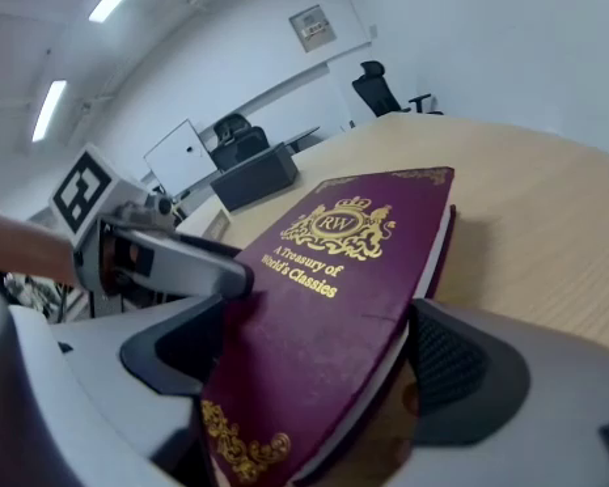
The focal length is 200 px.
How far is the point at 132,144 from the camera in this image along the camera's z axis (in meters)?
2.585

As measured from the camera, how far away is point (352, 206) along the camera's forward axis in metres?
0.154

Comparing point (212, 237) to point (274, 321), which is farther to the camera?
point (212, 237)

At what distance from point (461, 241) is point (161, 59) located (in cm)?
381.2

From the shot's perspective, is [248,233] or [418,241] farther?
[248,233]

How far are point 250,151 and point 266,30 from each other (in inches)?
75.84

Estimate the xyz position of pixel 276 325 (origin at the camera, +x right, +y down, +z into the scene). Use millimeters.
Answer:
(-13, 38, 91)

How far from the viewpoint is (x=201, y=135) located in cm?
251.2

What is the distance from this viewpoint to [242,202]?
1.619 ft

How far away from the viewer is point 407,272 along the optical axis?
0.077 m

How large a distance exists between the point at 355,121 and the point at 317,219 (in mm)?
2756

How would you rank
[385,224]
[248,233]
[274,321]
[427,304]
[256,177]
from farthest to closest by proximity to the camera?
[256,177] > [248,233] > [385,224] > [274,321] > [427,304]

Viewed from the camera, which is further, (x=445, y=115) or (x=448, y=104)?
(x=448, y=104)

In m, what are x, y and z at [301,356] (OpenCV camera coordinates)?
(-0.001, 0.047, 0.079)

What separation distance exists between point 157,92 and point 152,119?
1.510 ft

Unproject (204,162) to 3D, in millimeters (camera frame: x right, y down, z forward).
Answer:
(-1508, -1153, 2601)

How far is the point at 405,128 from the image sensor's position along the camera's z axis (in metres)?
0.406

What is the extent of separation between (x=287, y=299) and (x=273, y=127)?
2.901 meters

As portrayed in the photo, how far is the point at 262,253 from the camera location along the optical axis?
164 mm

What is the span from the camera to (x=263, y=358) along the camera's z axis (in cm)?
8.0

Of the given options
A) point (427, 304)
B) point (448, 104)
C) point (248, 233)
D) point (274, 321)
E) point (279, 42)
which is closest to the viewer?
point (427, 304)

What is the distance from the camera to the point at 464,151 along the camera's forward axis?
21.0 cm

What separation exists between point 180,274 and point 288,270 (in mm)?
67
